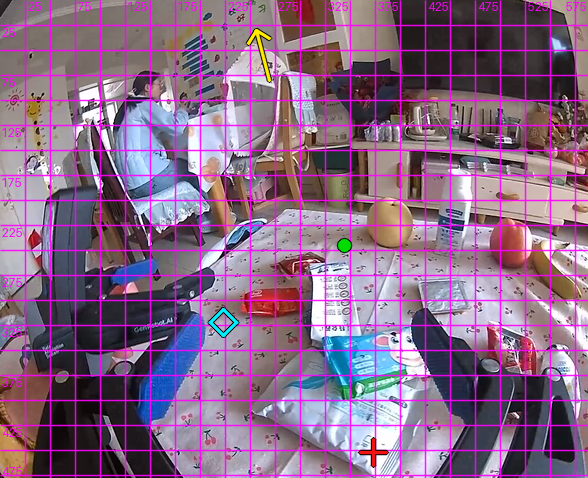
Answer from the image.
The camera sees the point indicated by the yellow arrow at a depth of 1535 mm.
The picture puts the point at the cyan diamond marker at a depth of 326 mm.
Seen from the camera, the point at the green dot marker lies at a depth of 437 mm.
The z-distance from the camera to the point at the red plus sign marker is 140 mm.
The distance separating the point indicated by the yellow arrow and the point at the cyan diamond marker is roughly 2168 mm.
